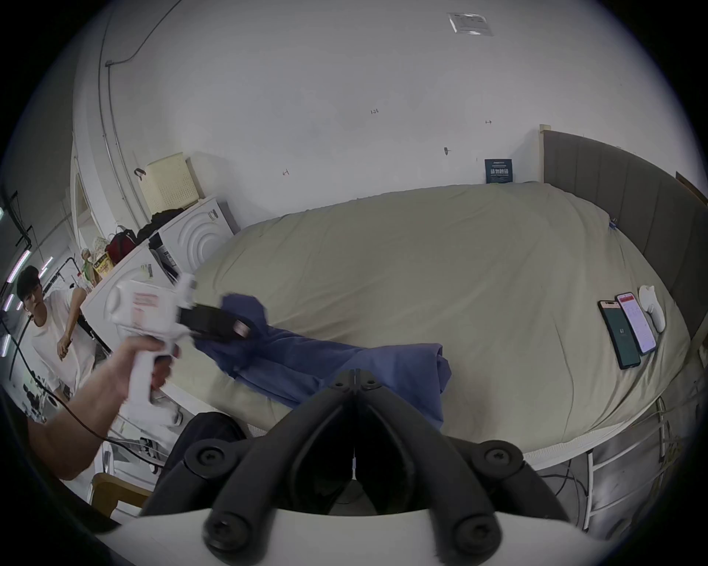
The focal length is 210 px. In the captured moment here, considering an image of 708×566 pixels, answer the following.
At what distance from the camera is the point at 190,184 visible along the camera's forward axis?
1238 millimetres

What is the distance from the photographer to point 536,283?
33.8 cm

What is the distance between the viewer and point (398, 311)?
404 millimetres

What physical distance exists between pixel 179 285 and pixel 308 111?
3.947 feet

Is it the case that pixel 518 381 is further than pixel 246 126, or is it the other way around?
pixel 246 126

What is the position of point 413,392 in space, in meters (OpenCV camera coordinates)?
(0.073, 0.134, 0.228)

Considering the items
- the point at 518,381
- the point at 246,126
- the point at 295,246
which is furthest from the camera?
the point at 246,126

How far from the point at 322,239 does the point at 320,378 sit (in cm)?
58.4

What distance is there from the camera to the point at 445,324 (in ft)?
1.146

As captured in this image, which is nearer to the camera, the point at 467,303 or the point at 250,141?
the point at 467,303

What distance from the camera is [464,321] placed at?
340 millimetres

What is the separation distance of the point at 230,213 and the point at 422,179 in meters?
1.482

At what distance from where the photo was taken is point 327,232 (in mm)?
818

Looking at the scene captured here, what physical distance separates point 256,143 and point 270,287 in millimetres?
1128

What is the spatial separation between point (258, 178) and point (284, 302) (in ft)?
3.866

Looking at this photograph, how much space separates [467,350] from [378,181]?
3.601 feet

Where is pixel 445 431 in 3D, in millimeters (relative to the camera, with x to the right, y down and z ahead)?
(122, 199, 218)

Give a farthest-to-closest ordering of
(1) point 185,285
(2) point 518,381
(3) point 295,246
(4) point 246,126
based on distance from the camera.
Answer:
(4) point 246,126 > (3) point 295,246 > (1) point 185,285 > (2) point 518,381

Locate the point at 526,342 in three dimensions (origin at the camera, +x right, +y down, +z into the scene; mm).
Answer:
(287, 99, 264)

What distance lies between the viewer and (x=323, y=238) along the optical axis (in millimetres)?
778

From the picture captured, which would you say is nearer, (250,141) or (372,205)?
(372,205)

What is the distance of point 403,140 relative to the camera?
95.2 cm

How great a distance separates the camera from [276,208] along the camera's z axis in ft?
4.540
